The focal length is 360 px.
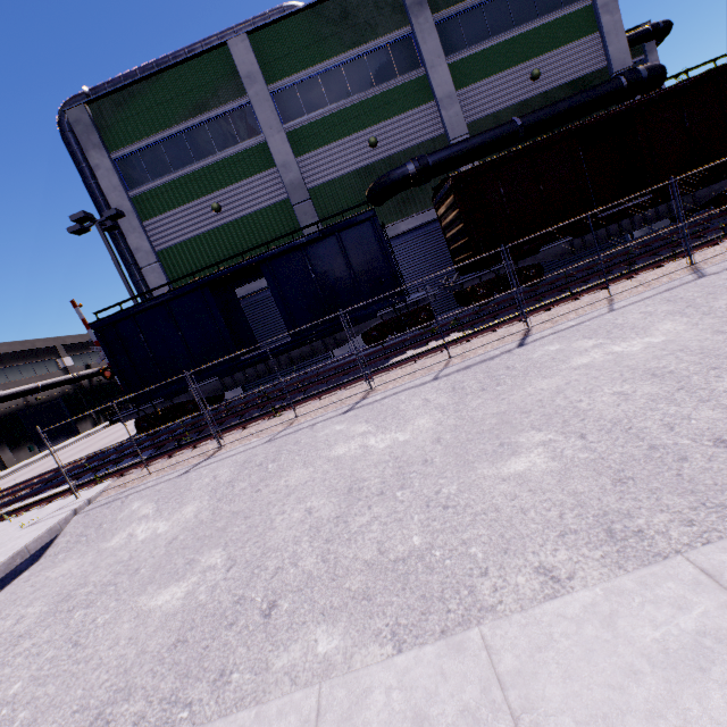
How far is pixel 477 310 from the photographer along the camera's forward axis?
1384 centimetres

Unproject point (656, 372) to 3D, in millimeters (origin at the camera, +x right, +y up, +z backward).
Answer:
(4240, -124, -5270)

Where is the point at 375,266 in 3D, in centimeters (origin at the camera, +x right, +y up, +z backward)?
(43, 350, -1310)

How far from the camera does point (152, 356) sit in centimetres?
1343

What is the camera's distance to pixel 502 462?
4.55 meters

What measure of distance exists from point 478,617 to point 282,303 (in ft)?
39.1

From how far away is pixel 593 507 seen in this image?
3.32m

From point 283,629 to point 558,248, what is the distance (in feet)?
47.0

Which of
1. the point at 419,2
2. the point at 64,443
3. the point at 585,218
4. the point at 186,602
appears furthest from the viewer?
the point at 64,443

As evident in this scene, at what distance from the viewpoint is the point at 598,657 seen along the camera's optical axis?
1786 millimetres

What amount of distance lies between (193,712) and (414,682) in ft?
6.88

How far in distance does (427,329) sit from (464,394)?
6.92 meters

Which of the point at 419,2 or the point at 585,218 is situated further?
the point at 419,2

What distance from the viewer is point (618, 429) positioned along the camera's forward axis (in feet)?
14.1

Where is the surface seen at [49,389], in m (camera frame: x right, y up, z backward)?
(-31.30, -2.55, -36.22)

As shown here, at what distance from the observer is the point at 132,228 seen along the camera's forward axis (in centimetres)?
1738

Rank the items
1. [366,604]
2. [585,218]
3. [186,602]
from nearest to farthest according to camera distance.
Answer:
[366,604] → [186,602] → [585,218]

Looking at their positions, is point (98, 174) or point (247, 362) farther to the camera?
point (98, 174)

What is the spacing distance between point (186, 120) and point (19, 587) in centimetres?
1854

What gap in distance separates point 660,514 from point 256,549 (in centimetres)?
444

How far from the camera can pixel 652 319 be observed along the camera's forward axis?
270 inches

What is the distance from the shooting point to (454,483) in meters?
4.52

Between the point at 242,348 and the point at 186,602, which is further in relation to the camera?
the point at 242,348
